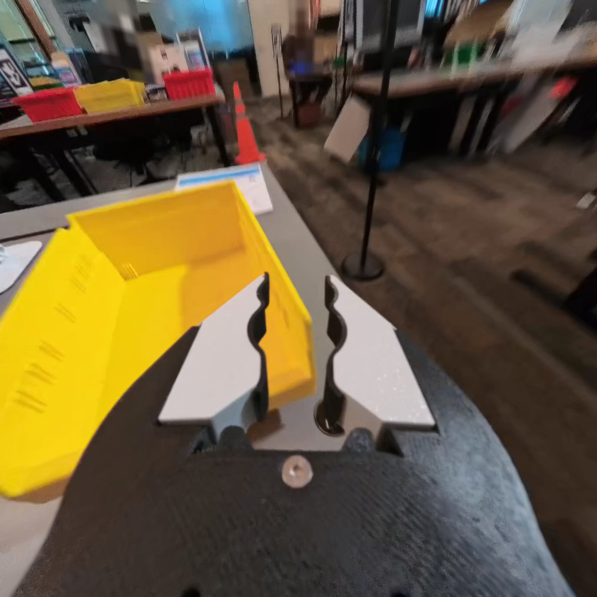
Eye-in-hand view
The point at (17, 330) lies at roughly 18.9cm from the camera.
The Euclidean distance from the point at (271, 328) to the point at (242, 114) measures 319.3cm.
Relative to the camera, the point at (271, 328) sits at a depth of 28.0cm.
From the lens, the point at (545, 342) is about 103.4cm away.
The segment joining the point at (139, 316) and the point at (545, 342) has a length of 142.4cm.
